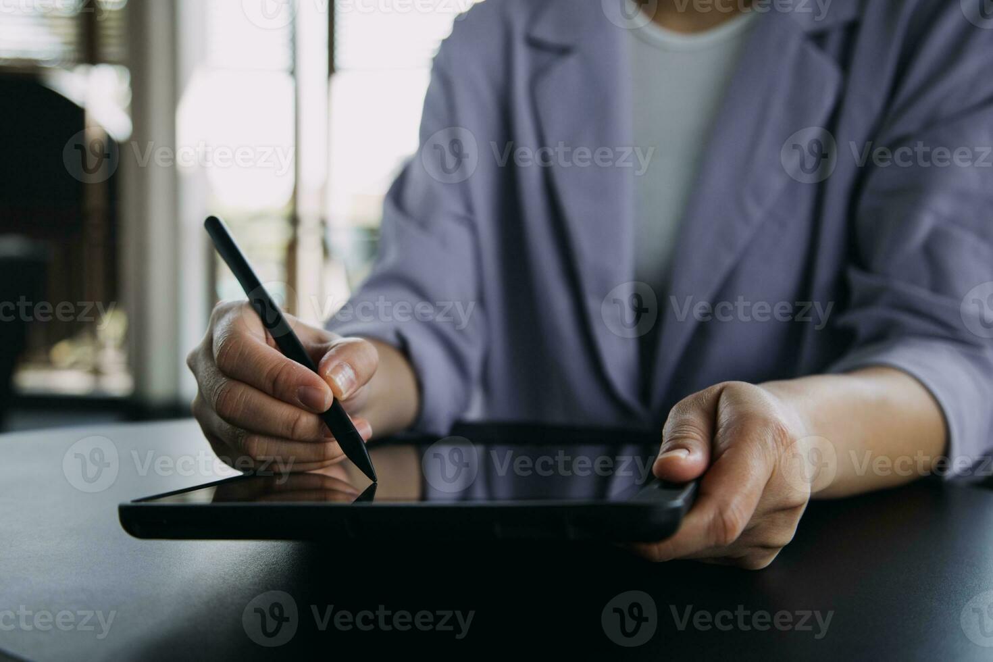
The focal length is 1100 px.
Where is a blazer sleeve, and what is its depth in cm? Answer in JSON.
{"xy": [428, 267], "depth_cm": 74.5}
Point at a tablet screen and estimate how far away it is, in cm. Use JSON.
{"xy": [452, 476], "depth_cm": 50.5}
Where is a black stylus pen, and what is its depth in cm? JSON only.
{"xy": [287, 340], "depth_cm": 51.5}
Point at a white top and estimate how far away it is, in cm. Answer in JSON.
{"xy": [675, 127], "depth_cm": 79.4}
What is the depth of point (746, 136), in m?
0.73
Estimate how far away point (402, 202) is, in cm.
79.6
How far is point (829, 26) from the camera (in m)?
0.71
